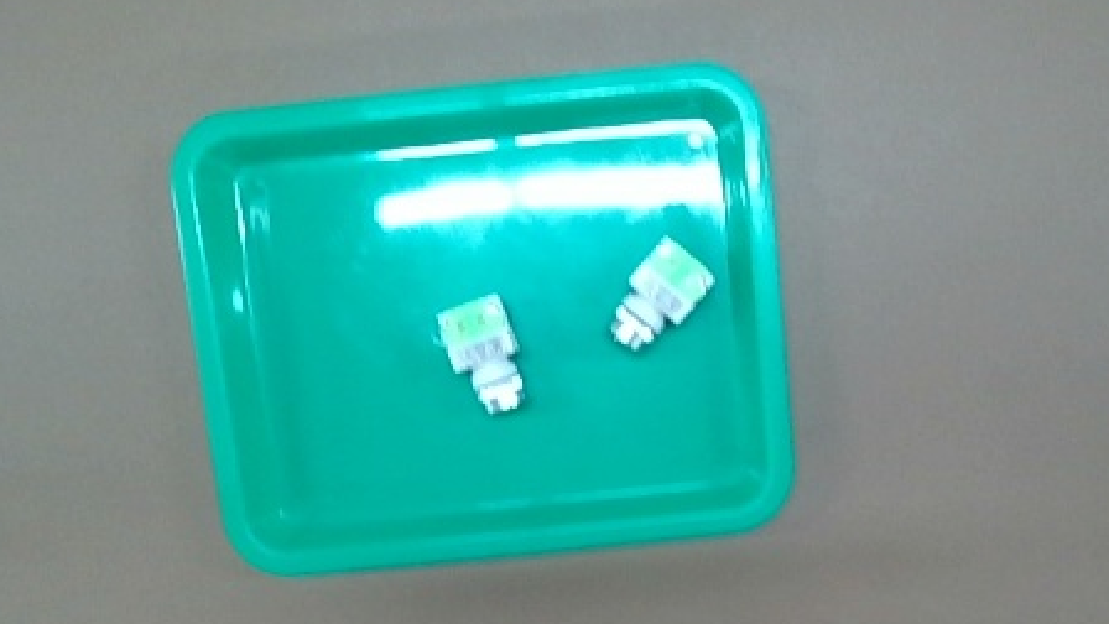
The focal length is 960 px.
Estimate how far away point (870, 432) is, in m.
0.58
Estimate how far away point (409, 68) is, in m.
0.55
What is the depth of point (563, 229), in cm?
56.2
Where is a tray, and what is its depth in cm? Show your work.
Location: (337, 221)
Opposite edges: (196, 350), (777, 292)
Size in pixels = sqrt((777 - 196)**2 + (350 - 292)**2) = 584 px
Physical size ~ 33.0 cm
Distance = focal length * physical size / size in pixels = 960 * 33.0 / 584 = 54.2 cm
